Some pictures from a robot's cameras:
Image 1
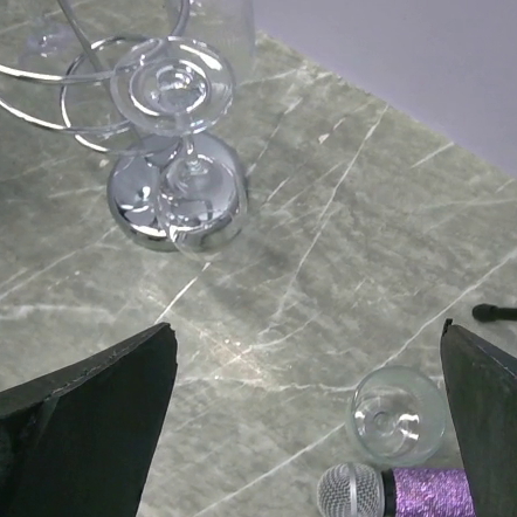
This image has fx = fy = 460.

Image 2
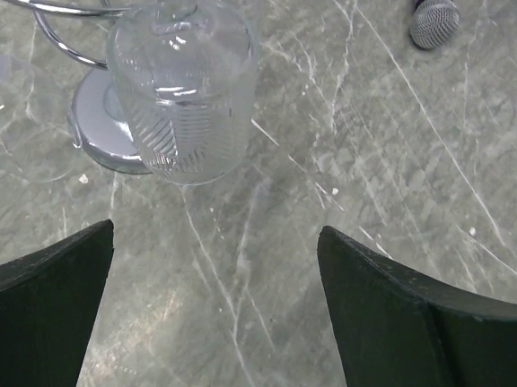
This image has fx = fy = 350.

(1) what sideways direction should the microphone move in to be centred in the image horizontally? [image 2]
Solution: left
